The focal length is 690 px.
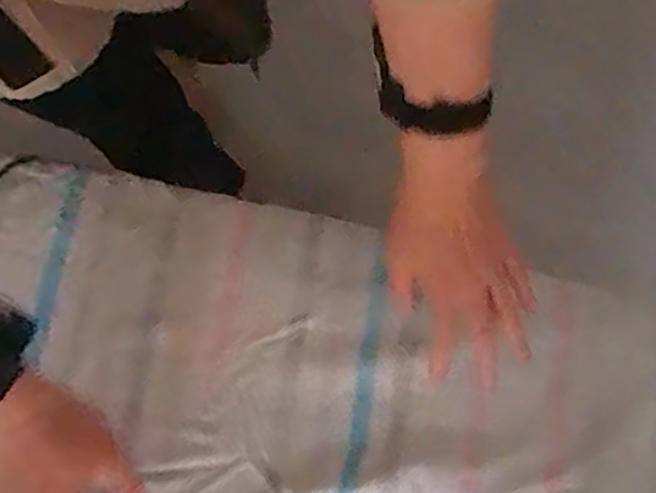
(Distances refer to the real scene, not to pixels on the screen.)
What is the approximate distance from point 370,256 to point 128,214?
0.243 m

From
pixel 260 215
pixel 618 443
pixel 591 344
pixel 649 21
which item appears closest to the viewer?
pixel 618 443

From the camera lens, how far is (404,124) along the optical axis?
0.458 meters

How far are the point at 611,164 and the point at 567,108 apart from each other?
0.171m

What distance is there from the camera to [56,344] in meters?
0.667

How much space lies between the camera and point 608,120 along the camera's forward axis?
141.1 centimetres

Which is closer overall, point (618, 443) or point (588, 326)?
point (618, 443)

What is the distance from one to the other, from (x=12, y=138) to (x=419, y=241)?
0.489m

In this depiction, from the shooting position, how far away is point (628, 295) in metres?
0.654

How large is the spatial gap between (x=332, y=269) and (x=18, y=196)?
12.42 inches

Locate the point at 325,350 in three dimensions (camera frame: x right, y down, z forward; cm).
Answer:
(0.0, 9.6, 63.2)

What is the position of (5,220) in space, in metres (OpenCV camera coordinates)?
(-0.303, -0.023, 0.707)

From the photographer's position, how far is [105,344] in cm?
66.9

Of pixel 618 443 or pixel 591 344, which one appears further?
pixel 591 344

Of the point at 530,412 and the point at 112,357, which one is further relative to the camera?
the point at 112,357

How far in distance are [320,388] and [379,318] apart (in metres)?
0.082

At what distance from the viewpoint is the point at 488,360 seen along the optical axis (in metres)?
0.551

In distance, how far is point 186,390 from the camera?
0.645 m

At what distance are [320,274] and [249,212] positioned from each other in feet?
0.332

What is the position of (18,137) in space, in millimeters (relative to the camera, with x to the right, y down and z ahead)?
(-321, -114, 783)

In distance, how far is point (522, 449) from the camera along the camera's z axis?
0.571 m

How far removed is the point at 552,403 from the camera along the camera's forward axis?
58.4 cm

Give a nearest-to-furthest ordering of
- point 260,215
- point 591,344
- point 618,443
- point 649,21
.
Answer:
point 618,443 → point 591,344 → point 260,215 → point 649,21
